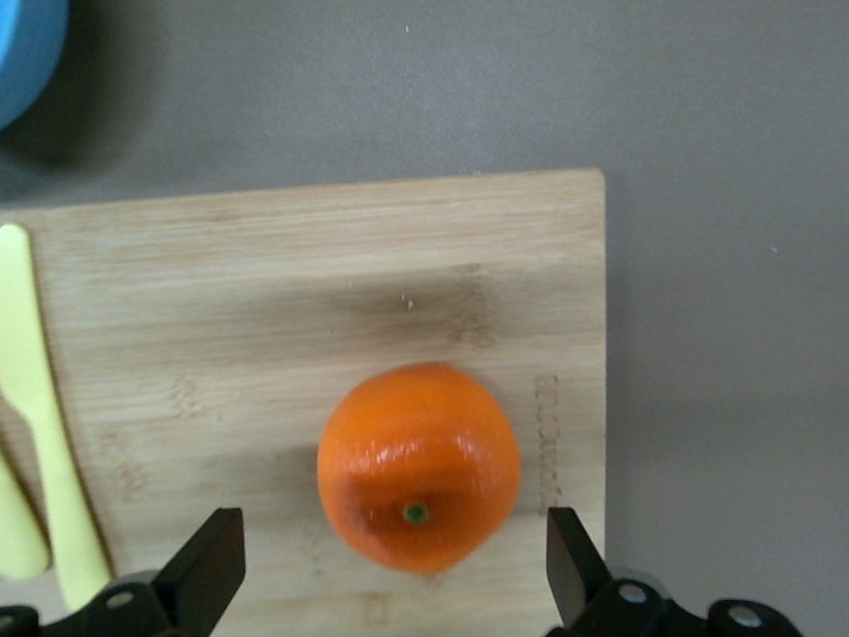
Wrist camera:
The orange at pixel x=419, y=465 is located 18 millimeters from the end effector's fingertips.
